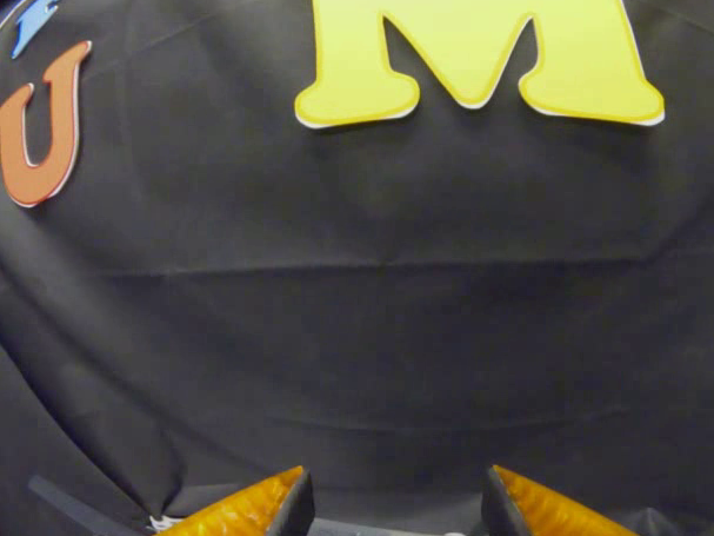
Compare the spot at pixel <199, 226> with the spot at pixel <507, 66>: which one is closer to the camera? the spot at pixel <507, 66>
What's the z-distance of the spot at pixel <574, 262> from the camera? approx. 340 mm
what depth is the spot at pixel <109, 410> at approx. 623 mm
